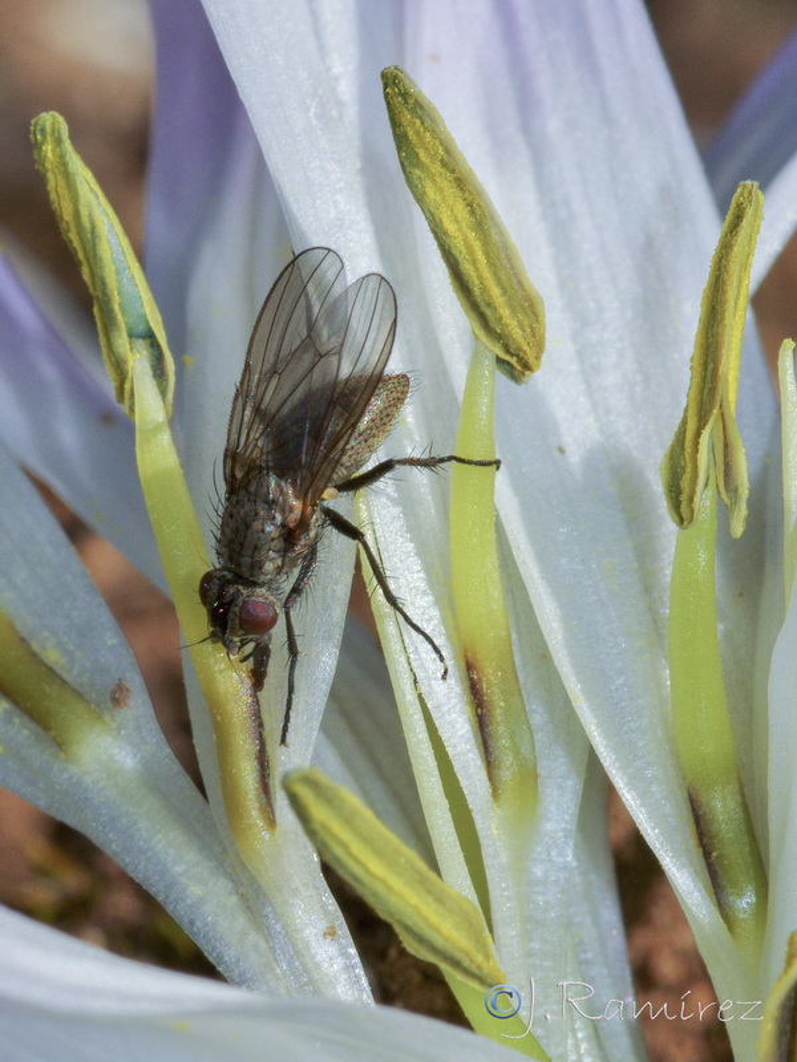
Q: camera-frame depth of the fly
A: 4.6 cm.
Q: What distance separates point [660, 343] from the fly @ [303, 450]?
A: 0.8 cm.
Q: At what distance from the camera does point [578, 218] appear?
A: 4.6 cm.
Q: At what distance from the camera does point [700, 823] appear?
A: 4.3 cm.
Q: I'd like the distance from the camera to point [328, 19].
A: 4.5 cm.
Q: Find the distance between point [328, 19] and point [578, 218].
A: 0.7 cm.
